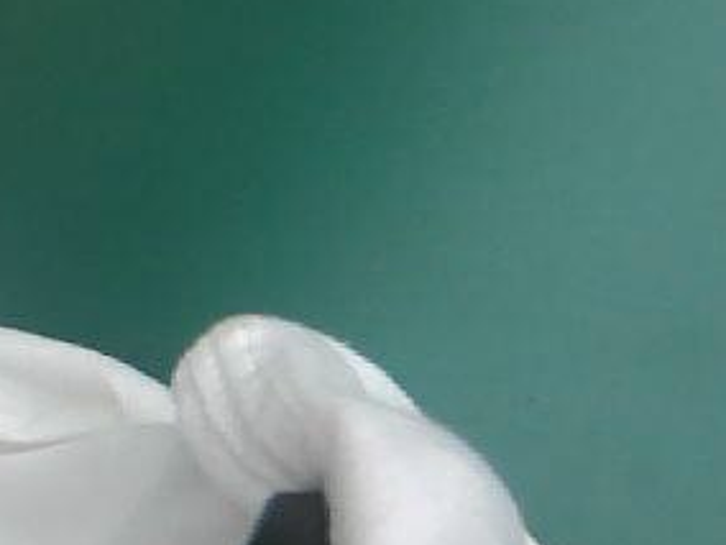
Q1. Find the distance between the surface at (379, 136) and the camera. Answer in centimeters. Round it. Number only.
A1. 35

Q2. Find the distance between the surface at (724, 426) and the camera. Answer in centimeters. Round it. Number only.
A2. 32

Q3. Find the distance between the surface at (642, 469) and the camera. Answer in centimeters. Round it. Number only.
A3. 32

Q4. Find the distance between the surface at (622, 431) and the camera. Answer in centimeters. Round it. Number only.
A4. 32

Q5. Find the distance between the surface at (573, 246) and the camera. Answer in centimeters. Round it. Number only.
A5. 34

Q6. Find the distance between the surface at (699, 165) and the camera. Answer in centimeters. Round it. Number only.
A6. 34

